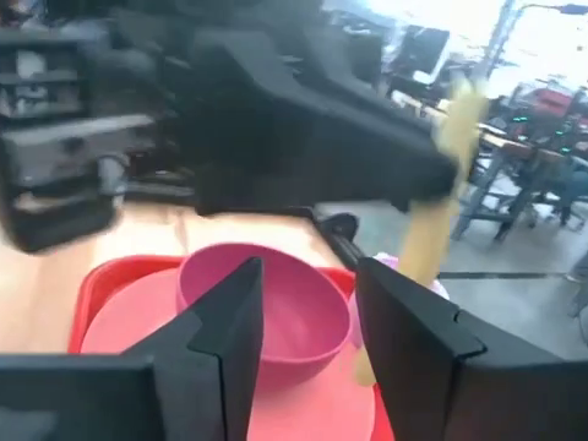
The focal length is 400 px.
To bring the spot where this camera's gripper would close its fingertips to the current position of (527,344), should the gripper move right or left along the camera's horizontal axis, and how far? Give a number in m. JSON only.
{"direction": "right", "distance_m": 0.033}

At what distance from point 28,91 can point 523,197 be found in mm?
4070

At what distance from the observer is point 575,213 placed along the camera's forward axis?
4029mm

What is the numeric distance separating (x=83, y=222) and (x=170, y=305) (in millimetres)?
268

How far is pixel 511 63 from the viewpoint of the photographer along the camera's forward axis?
3.512 metres

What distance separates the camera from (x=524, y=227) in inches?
166.08

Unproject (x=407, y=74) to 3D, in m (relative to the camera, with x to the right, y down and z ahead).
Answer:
(1.143, -1.485, 4.082)

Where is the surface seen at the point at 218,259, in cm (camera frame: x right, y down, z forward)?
(-7.0, 3.6, 36.7)

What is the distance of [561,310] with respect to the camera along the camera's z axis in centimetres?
277.4

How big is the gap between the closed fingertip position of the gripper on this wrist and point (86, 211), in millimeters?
81

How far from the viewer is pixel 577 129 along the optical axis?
3479mm

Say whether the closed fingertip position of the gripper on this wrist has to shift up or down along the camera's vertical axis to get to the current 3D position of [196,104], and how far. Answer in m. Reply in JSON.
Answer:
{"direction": "up", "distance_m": 0.056}

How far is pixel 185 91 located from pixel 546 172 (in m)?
4.097

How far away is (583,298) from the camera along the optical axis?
2.742m

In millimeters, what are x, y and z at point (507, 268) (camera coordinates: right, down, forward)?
(1620, 368, 3101)

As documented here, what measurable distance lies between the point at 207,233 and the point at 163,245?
0.073 metres

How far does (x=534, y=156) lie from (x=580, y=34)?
3.543ft

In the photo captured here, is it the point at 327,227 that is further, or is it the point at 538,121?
the point at 538,121

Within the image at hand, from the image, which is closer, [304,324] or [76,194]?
[76,194]

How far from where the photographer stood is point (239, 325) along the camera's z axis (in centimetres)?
7.4

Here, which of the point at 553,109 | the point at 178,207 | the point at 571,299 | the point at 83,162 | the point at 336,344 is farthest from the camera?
the point at 553,109

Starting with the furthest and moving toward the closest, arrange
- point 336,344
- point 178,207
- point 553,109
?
point 553,109 > point 178,207 > point 336,344

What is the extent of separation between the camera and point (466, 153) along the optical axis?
0.361 ft

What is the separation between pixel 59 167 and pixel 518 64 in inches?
162.60

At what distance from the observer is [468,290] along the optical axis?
259.8cm

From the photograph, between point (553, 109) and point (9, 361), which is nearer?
point (9, 361)

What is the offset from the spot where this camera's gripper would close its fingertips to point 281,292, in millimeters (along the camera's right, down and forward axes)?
(-18, 52, 278)
